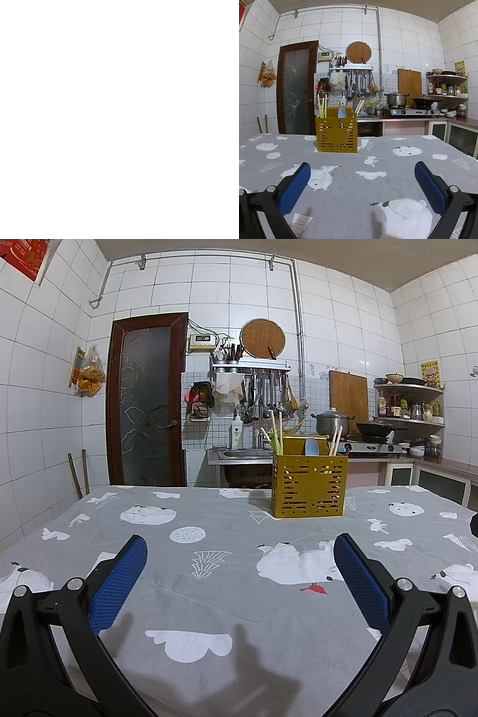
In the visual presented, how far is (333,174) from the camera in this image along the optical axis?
11.86 inches

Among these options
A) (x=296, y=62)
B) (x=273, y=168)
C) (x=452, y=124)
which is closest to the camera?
(x=273, y=168)

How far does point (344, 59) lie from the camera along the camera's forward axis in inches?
64.45

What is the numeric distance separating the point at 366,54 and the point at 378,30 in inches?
20.46

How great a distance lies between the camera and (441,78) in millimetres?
1654

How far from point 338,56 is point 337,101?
645 mm

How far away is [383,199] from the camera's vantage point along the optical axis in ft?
0.68

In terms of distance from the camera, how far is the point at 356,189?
243 millimetres

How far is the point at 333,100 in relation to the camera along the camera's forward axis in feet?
5.65

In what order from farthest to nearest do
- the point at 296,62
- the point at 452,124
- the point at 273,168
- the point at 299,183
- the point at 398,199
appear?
the point at 296,62
the point at 452,124
the point at 273,168
the point at 398,199
the point at 299,183

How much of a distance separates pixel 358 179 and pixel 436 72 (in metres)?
2.00

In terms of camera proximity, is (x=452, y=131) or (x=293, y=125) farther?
(x=293, y=125)

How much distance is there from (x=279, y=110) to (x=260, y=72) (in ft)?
2.24

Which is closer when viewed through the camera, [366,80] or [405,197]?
[405,197]

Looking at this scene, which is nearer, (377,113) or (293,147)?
(293,147)

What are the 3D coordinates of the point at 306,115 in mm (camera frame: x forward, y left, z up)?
(1733, 761, 62)

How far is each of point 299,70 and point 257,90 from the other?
0.72 m

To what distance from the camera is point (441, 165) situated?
0.31 metres

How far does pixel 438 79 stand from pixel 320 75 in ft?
6.00

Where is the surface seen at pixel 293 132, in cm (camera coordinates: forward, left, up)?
(175.5, 99.2, -19.8)

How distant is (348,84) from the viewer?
65.40 inches

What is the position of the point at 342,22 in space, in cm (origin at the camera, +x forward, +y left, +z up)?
(157.0, 25.9, 155.7)

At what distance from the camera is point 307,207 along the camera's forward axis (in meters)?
0.18
